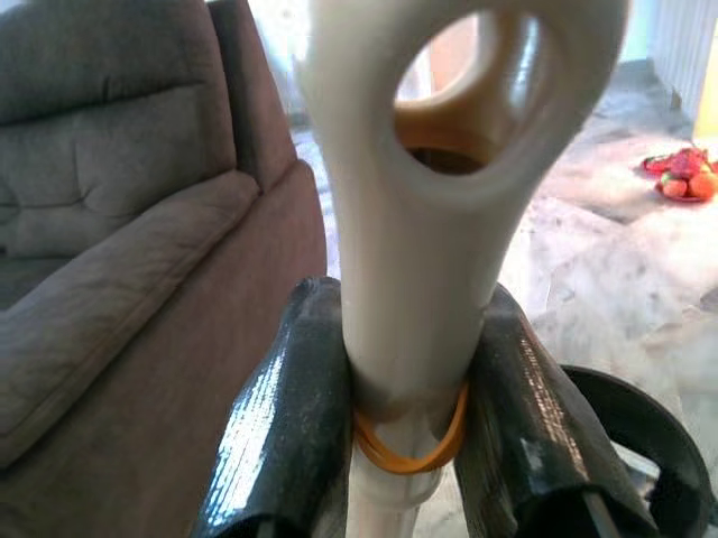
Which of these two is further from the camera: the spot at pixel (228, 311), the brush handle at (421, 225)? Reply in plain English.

The spot at pixel (228, 311), I'd say.

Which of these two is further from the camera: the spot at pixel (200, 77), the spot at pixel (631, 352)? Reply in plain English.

The spot at pixel (631, 352), I'd say.

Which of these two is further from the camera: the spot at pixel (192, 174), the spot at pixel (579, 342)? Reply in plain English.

The spot at pixel (579, 342), I'd say.

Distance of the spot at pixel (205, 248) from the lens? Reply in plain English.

Its depth is about 82.1 centimeters.

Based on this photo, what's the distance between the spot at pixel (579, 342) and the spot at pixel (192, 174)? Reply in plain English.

About 92.6 centimeters apart.

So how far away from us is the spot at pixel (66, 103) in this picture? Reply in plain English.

The camera is 91.9 centimeters from the spot at pixel (66, 103).

